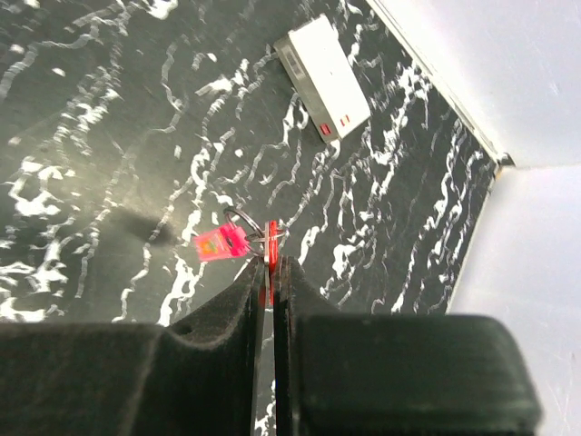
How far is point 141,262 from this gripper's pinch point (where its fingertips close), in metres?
0.195

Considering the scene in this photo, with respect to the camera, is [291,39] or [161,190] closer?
[161,190]

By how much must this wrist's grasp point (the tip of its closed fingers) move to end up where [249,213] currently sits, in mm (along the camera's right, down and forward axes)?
(-34, -25, 208)

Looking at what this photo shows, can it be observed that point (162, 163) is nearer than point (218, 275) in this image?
Yes

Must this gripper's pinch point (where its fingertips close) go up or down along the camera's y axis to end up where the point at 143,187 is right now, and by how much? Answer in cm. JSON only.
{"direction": "up", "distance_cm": 4.5}

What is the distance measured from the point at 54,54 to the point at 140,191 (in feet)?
0.380

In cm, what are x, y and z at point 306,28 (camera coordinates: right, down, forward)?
(1.5, -18.7, 34.5)

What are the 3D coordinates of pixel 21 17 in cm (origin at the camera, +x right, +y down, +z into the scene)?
(-19.1, -14.4, 25.1)

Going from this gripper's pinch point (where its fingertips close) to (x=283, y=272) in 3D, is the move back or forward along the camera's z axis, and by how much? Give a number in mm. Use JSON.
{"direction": "back", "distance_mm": 27}

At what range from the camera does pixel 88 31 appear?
274mm

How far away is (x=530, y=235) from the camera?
566 mm

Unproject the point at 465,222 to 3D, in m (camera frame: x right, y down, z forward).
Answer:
(0.278, 0.003, 0.567)

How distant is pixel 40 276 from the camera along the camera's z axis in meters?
0.263

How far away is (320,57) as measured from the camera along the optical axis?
1.165ft

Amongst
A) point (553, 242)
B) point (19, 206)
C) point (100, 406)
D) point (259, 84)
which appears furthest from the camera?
point (553, 242)

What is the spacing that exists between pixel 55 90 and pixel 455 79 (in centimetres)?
50.3

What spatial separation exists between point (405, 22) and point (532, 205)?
0.368 meters

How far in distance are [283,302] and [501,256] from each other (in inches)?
23.45

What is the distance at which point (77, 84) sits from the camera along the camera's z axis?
0.890 feet

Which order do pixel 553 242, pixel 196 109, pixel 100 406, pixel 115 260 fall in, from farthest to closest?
1. pixel 553 242
2. pixel 196 109
3. pixel 115 260
4. pixel 100 406

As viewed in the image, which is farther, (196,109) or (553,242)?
(553,242)

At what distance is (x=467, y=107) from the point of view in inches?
21.88

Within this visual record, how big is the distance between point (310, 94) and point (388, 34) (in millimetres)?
175

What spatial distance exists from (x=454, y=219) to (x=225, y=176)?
1.246 ft

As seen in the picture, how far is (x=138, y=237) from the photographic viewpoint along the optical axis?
0.986 ft

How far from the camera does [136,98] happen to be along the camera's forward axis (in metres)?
0.295

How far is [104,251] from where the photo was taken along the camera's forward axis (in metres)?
0.287
